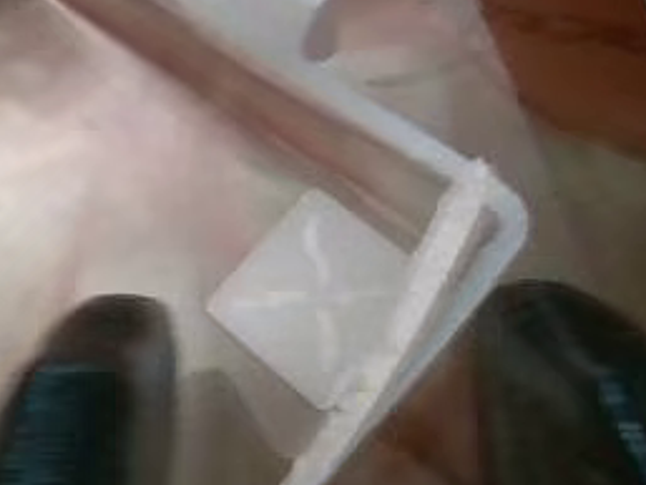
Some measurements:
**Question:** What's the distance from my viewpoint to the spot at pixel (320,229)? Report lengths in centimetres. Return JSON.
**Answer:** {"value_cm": 11.7}

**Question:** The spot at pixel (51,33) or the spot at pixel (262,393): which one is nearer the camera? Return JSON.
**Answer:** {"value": "spot at pixel (262,393)"}

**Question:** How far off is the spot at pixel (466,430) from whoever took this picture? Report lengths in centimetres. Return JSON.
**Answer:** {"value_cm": 10.5}

